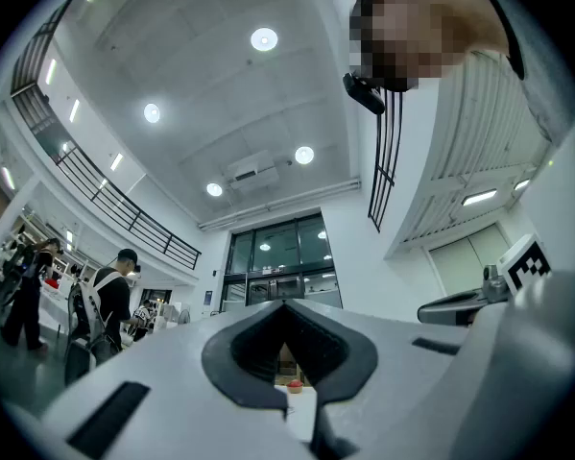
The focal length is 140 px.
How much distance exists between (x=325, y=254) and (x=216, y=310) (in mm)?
3628

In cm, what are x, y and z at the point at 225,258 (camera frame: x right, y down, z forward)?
(-206.3, 96.1, 455.3)

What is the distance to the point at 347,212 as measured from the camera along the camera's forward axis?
3.98 metres

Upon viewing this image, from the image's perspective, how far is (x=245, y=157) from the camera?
3.63 m

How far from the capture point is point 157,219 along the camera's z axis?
3.40 meters

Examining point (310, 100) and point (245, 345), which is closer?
point (245, 345)

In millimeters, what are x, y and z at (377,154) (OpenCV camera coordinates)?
(1631, -1359, 2238)

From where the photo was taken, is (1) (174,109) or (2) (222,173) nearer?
(1) (174,109)

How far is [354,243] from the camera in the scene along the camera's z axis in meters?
3.52

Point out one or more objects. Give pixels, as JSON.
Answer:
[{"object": "small red bowl", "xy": [296, 385]}]

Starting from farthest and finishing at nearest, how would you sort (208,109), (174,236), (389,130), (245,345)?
(174,236) → (208,109) → (389,130) → (245,345)

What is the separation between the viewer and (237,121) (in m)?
2.95

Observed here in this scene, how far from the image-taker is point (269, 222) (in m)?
4.81

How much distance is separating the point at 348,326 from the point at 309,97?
13.347 ft

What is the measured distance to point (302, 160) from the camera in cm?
359.9

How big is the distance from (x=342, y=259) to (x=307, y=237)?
1.31 m

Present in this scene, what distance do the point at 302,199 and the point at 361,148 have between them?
2171 millimetres

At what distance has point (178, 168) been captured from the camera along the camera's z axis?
345.4 cm
